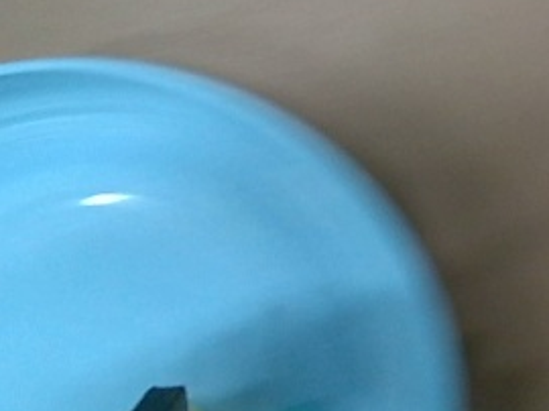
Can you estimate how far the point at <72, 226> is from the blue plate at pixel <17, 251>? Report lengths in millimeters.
Around 16 mm, point to point.

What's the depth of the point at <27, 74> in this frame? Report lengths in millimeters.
It's 213 mm away.

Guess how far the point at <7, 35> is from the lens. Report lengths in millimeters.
Close to 235 mm.

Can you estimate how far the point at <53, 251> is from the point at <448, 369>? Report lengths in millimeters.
Estimated: 115 mm.

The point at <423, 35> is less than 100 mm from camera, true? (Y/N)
N

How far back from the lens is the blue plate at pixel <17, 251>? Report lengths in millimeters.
Roughly 239 mm from the viewpoint.

